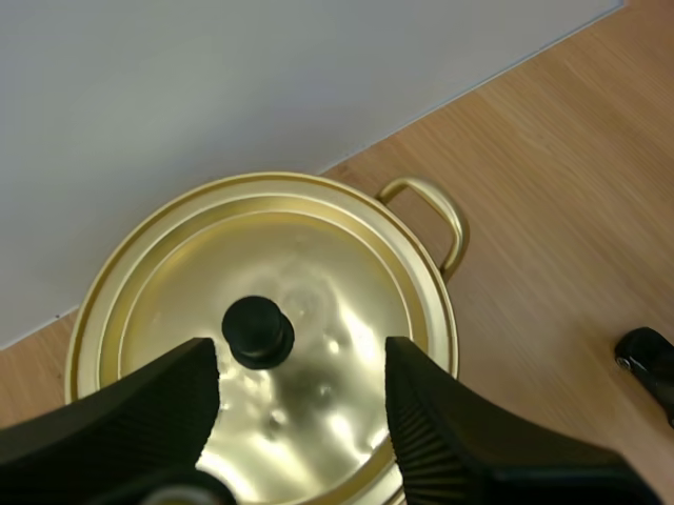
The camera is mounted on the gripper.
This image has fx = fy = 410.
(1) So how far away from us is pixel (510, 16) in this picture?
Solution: 0.275 meters
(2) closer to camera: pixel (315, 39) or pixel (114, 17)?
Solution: pixel (114, 17)
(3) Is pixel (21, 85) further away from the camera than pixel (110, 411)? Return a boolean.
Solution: true
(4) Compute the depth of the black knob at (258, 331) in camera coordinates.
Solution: 0.158 meters
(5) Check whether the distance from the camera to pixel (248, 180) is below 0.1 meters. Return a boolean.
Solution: false
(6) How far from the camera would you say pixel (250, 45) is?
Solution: 0.176 meters
